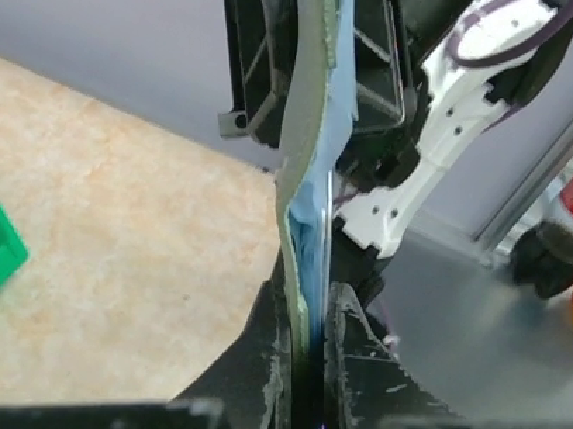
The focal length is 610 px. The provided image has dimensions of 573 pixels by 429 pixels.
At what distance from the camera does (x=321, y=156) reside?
0.342 feet

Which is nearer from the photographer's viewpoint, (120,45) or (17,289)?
(17,289)

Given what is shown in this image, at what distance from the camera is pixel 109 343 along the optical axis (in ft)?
2.000

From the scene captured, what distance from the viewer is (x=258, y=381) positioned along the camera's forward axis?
0.087 metres

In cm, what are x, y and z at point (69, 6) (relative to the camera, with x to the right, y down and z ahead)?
(-31.2, -30.0, 88.7)

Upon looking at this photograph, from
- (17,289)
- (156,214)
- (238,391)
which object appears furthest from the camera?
(156,214)

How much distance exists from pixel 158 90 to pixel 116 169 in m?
0.195

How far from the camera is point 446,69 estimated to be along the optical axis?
441 millimetres

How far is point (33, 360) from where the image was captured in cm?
56.8

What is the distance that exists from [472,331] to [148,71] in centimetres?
60.3

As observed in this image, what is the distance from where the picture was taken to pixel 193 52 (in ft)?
2.919

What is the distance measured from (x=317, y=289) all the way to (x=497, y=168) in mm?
855

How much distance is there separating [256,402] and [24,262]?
23.28 inches

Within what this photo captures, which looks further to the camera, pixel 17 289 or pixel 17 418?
pixel 17 289

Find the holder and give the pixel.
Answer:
[313,92]

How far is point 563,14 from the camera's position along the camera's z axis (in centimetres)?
46.6

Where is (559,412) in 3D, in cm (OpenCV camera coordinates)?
(35.3, 25.7, 76.8)

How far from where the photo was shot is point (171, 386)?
601 mm
